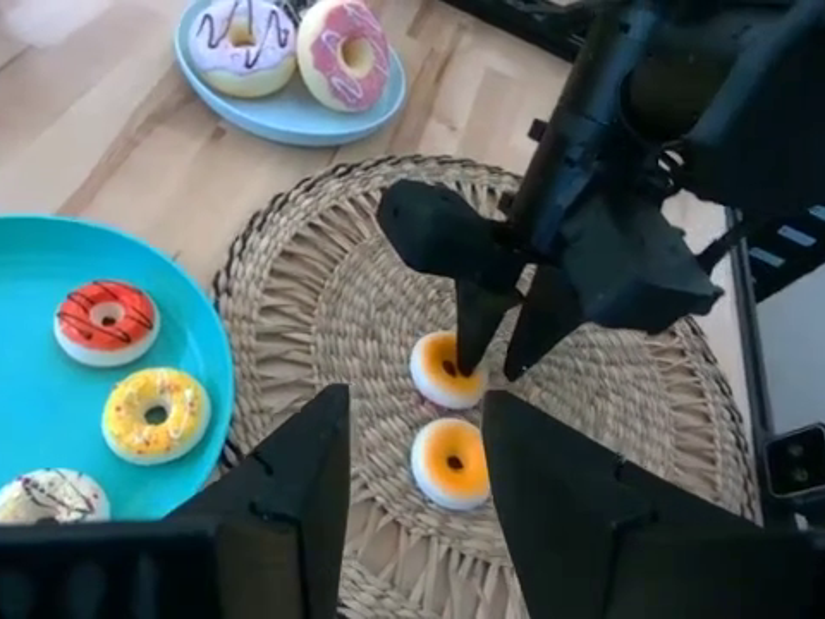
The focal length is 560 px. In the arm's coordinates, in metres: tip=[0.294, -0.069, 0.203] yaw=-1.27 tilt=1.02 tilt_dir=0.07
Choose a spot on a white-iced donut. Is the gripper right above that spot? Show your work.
White-iced donut: at (243, 35)
Spot straight below the gripper: (253, 587)
Offset right in the image ≈ -0.064 m
Offset up in the image ≈ 0.359 m
Image right, in the arm's axes = (cos(yaw), sin(yaw)) = (cos(-1.27), sin(-1.27)) = (0.296, -0.955)
Image up, in the arm's axes = (-sin(yaw), cos(yaw)) = (0.955, 0.296)
Move = offset right · image right + offset up · image up = -0.064 · (0.296, -0.955) + 0.359 · (0.955, 0.296) = (0.324, 0.167) m
New position = tip + move = (0.294, -0.069) + (0.324, 0.167) = (0.618, 0.098) m
Length of the move = √(0.324² + 0.167²) = 0.365 m
Lined up (within 0.02 m)? 0.365 ≥ 0.02, so no
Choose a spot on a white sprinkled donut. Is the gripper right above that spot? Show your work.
White sprinkled donut: at (45, 501)
Spot straight below the gripper: (253, 587)
Offset right in the image ≈ -0.093 m
Offset up in the image ≈ 0.025 m
Image right, in the arm's axes = (cos(yaw), sin(yaw)) = (cos(-1.27), sin(-1.27)) = (0.296, -0.955)
Image up, in the arm's axes = (-sin(yaw), cos(yaw)) = (0.955, 0.296)
Move = offset right · image right + offset up · image up = -0.093 · (0.296, -0.955) + 0.025 · (0.955, 0.296) = (-0.004, 0.096) m
New position = tip + move = (0.294, -0.069) + (-0.004, 0.096) = (0.290, 0.027) m
Length of the move = √((-0.004)² + 0.096²) = 0.096 m
Lined up (within 0.02 m)? 0.096 ≥ 0.02, so no
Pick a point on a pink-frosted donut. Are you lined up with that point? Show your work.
Pink-frosted donut: at (342, 49)
Spot straight below the gripper: (253, 587)
Offset right in the image ≈ 0.011 m
Offset up in the image ≈ 0.378 m
Image right, in the arm's axes = (cos(yaw), sin(yaw)) = (cos(-1.27), sin(-1.27)) = (0.296, -0.955)
Image up, in the arm's axes = (-sin(yaw), cos(yaw)) = (0.955, 0.296)
Move = offset right · image right + offset up · image up = 0.011 · (0.296, -0.955) + 0.378 · (0.955, 0.296) = (0.364, 0.101) m
New position = tip + move = (0.294, -0.069) + (0.364, 0.101) = (0.658, 0.032) m
Length of the move = √(0.364² + 0.101²) = 0.378 m
Lined up (within 0.02 m)? 0.378 ≥ 0.02, so no
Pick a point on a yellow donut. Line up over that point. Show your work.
Yellow donut: at (155, 413)
Spot straight below the gripper: (253, 587)
Offset right in the image ≈ -0.059 m
Offset up in the image ≈ 0.075 m
Image right, in the arm's axes = (cos(yaw), sin(yaw)) = (cos(-1.27), sin(-1.27)) = (0.296, -0.955)
Image up, in the arm's axes = (-sin(yaw), cos(yaw)) = (0.955, 0.296)
Move = offset right · image right + offset up · image up = -0.059 · (0.296, -0.955) + 0.075 · (0.955, 0.296) = (0.054, 0.079) m
New position = tip + move = (0.294, -0.069) + (0.054, 0.079) = (0.348, 0.010) m
Length of the move = √(0.054² + 0.079²) = 0.096 m
Lined up before moving (within 0.02 m)? 0.096 ≥ 0.02, so no
